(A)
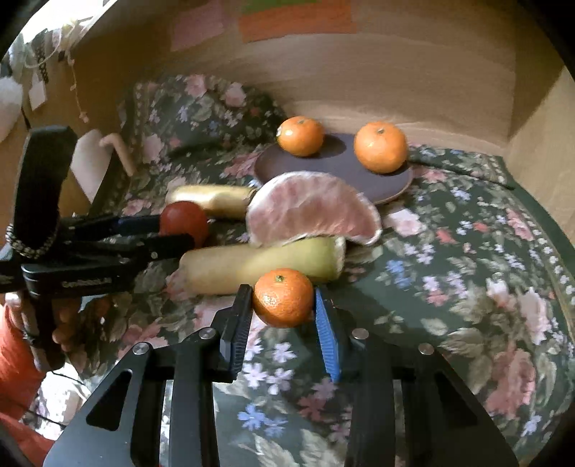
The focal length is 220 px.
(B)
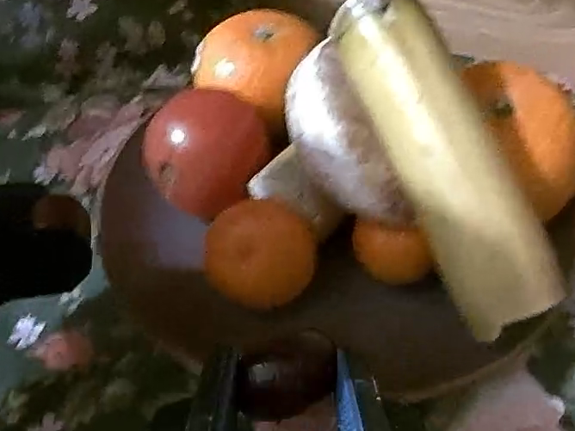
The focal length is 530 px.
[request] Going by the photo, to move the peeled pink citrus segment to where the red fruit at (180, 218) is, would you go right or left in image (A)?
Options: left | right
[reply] left
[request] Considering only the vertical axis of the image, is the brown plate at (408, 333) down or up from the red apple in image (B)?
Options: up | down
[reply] down
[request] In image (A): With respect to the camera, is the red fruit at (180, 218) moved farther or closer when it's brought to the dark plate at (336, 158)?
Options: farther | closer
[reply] farther
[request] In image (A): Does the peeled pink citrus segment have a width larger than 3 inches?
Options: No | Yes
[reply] No
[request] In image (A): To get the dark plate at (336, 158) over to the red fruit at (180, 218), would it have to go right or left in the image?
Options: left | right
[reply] left
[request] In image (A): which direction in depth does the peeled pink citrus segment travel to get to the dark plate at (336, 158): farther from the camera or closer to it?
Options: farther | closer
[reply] farther
